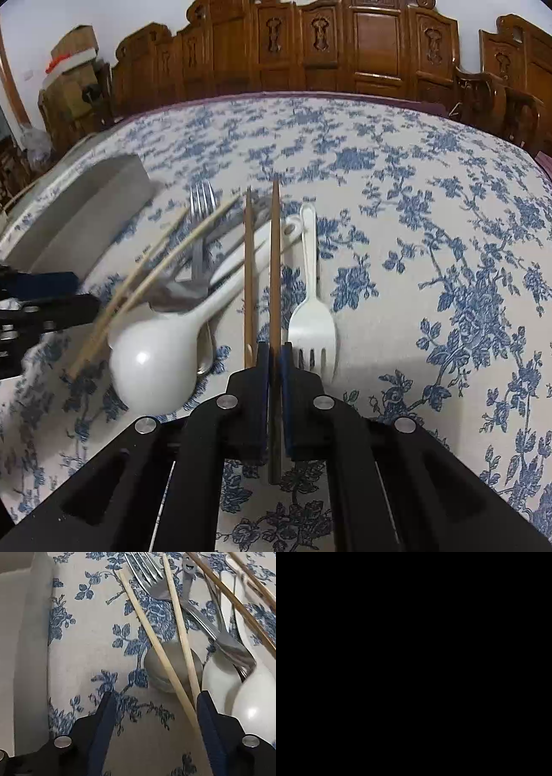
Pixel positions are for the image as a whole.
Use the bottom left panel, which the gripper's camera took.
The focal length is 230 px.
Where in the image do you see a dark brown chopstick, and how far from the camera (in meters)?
(252, 624), 0.187 meters

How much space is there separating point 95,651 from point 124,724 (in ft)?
0.20

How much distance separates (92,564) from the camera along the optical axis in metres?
0.22

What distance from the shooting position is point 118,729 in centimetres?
15.6

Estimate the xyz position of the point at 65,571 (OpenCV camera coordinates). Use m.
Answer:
(-0.075, -0.091, 0.213)

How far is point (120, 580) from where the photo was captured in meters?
0.21

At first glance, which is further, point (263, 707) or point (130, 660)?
point (130, 660)

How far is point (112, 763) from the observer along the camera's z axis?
14.6 cm

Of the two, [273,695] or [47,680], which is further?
[47,680]

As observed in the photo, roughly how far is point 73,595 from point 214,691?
146 millimetres

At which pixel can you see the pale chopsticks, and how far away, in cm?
[153, 639], 16.6 cm

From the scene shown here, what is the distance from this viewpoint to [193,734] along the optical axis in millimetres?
153

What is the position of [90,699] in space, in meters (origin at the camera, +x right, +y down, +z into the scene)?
(-0.034, 0.026, 0.163)

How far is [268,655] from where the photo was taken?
6.99 inches

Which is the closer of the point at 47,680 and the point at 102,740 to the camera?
the point at 102,740

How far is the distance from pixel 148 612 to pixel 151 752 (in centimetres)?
11.3

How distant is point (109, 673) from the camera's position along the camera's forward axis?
172 mm

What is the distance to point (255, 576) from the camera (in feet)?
0.70

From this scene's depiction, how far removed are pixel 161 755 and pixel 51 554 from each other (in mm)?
226
